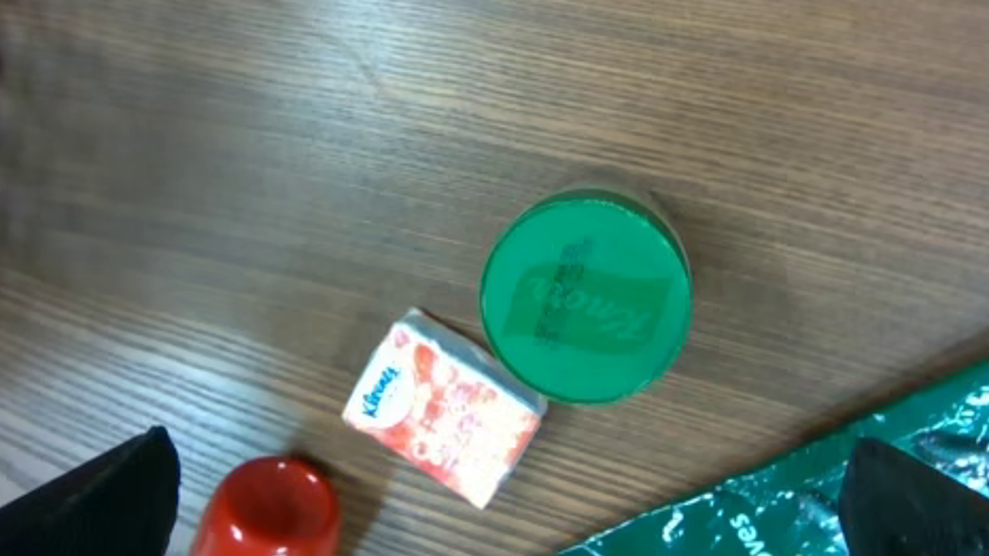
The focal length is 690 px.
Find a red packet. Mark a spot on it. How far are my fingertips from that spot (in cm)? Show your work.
Where the fingertips would meet: at (507, 469), depth: about 9.5 cm
Red packet: at (442, 406), depth: about 28.8 cm
Forward = object depth - fingertip depth = 28.8 - 9.5 = 19.3 cm
Right of the fingertips: about -2.8 cm
Down from the fingertips: about 4.5 cm
Total distance = sqrt(forward^2 + right^2 + down^2) = sqrt(19.3^2 + (-2.8)^2 + 4.5^2) = 20.0 cm
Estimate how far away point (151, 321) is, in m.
0.34
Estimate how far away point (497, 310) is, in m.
0.22
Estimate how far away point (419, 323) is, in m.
0.30
